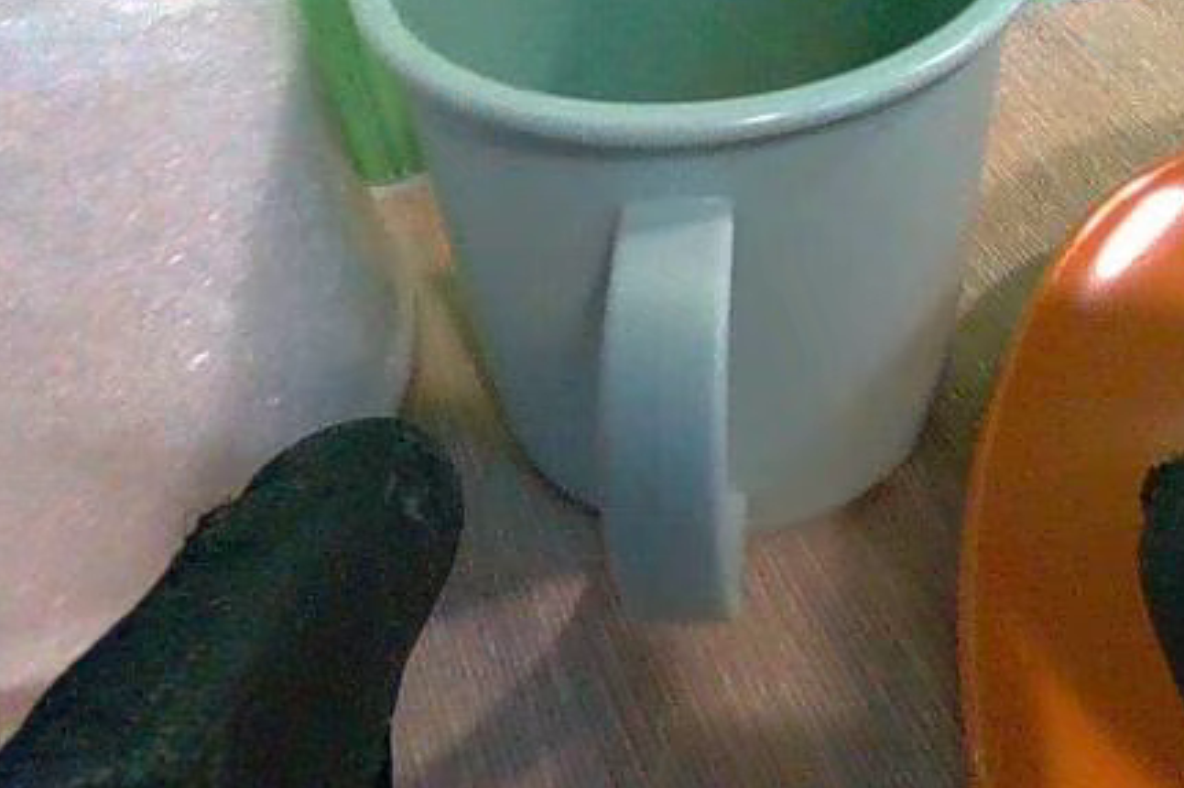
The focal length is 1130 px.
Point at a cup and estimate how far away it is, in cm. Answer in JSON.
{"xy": [688, 28], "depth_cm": 17.3}
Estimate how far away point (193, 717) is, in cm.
6.2
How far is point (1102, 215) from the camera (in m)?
0.20
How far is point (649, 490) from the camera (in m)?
0.11
